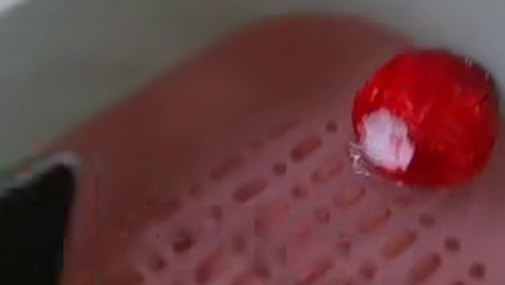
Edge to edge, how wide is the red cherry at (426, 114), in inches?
1.2 in
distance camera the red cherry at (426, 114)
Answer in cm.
15.7 cm
